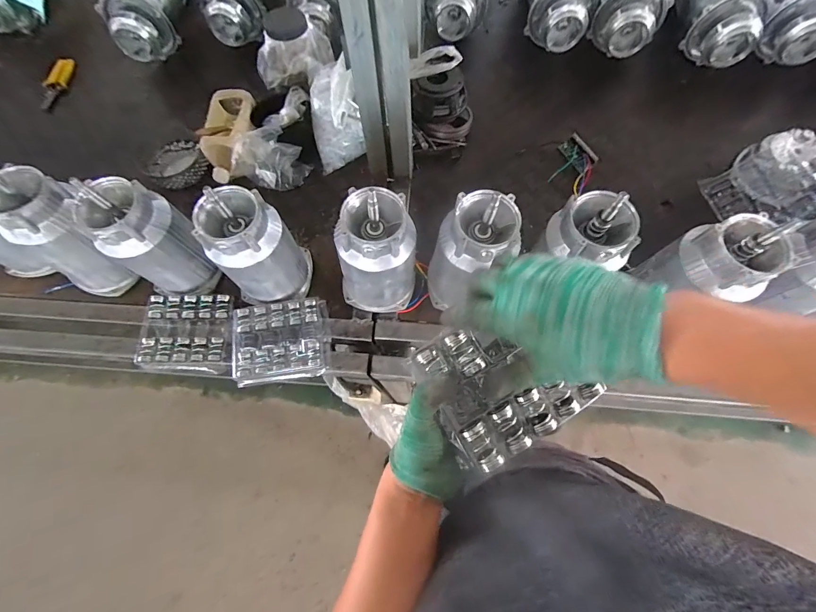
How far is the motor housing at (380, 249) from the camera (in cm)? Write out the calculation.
Opposite edges: (375, 186), (375, 312)
True span across the line of sight ≈ 20.3 cm
Span in pixels = 312 - 186 = 126 px
Focal length ≈ 360 px
Depth = focal length · true span / span in pixels = 360 · 20.3 / 126 = 58.0 cm
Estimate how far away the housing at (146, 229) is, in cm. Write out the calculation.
Opposite edges: (70, 182), (218, 283)
True span across the line of sight ≈ 29.5 cm
Span in pixels = √((218 - 70)² + (283 - 182)²) = 179 px
Depth = focal length · true span / span in pixels = 360 · 29.5 / 179 = 59.3 cm
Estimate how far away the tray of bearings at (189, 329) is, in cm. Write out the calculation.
Opposite edges: (139, 334), (231, 334)
True span across the line of sight ≈ 16.6 cm
Span in pixels = 231 - 139 = 92 px
Depth = focal length · true span / span in pixels = 360 · 16.6 / 92 = 65.0 cm
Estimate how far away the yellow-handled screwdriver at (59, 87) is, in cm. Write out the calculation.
Opposite edges: (71, 58), (42, 110)
True span across the line of sight ≈ 14.6 cm
Span in pixels = √((71 - 42)² + (110 - 58)²) = 60 px
Depth = focal length · true span / span in pixels = 360 · 14.6 / 60 = 87.6 cm
